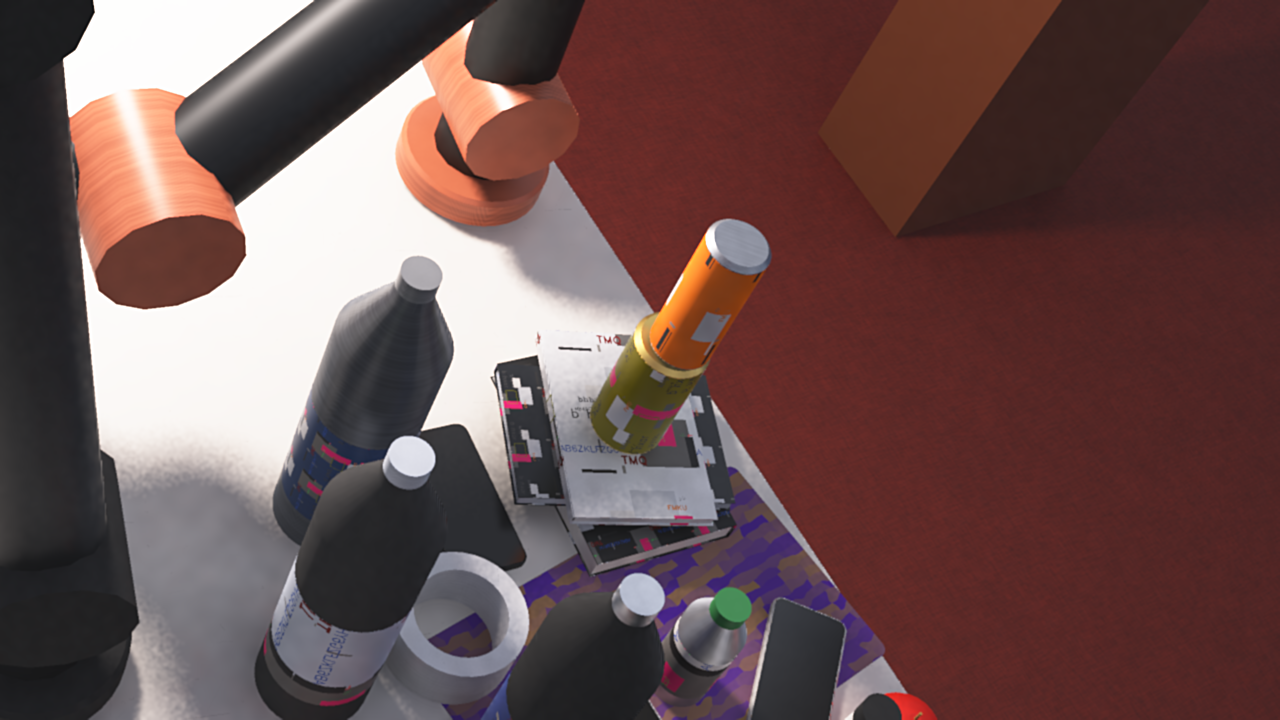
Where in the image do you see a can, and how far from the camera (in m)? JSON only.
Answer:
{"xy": [640, 395], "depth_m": 1.509}

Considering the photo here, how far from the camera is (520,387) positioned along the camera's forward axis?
1591 mm

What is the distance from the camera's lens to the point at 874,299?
291.4cm

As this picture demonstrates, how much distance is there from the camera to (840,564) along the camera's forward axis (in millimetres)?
2583

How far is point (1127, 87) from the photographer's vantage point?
9.895 ft

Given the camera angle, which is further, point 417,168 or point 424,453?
point 417,168

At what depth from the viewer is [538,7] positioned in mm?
1546

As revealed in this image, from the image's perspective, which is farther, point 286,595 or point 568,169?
point 568,169

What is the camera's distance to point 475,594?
1.47 metres

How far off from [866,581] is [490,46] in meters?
1.23

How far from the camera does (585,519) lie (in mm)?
1528

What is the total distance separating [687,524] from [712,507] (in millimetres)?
26

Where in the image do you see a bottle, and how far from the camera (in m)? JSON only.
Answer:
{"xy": [367, 387], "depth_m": 1.299}

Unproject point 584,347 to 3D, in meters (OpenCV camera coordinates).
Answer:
(-0.049, -0.011, 1.626)

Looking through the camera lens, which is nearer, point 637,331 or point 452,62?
point 637,331

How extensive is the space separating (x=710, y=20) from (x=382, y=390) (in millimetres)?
1994

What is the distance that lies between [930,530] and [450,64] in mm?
1287

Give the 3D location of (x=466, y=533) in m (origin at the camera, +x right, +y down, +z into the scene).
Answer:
(-0.142, 0.142, 1.518)

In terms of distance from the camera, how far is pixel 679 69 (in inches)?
121.02
